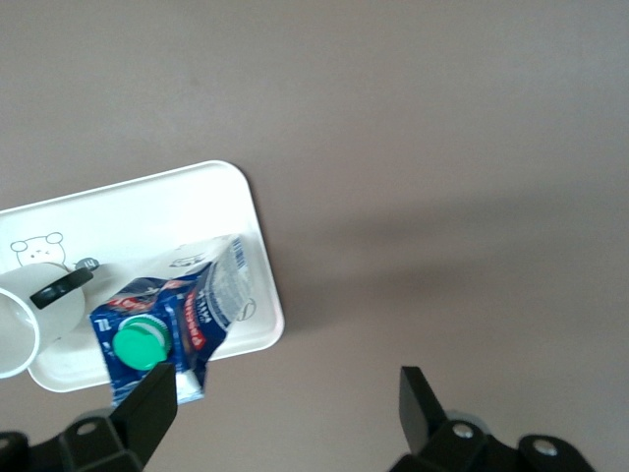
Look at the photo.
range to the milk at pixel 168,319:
0.241 m
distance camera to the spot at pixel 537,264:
0.435 m
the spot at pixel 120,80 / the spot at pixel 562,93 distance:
0.459 m
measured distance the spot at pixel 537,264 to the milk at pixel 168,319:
0.399 m
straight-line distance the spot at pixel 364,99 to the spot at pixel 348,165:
0.069 m
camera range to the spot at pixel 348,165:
0.408 m
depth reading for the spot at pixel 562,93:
0.396 m
